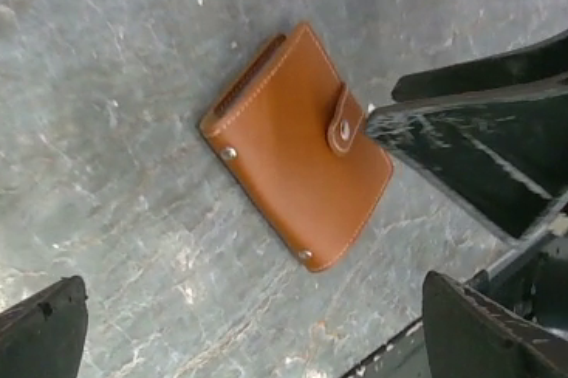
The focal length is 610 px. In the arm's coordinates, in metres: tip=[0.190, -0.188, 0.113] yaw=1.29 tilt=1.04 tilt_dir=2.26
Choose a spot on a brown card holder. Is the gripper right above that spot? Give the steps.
Brown card holder: pixel (287, 127)
Spot straight below the gripper: (51, 247)
Gap right in the image ~ 0.108 m
Gap up in the image ~ 0.048 m
Image right, in the arm's axes = (cos(yaw), sin(yaw)) = (cos(1.29), sin(1.29)) = (0.277, 0.961)
Image up, in the arm's axes = (-sin(yaw), cos(yaw)) = (-0.961, 0.277)
Move = gap right * image right + gap up * image up = 0.108 * (0.277, 0.961) + 0.048 * (-0.961, 0.277) = (-0.016, 0.117) m
Target = tip + move = (0.190, -0.188) + (-0.016, 0.117) = (0.174, -0.071) m
Distance to move = sqrt((-0.016)**2 + 0.117**2) = 0.118 m
Lined up (within 0.02 m)? 0.118 >= 0.02, so no
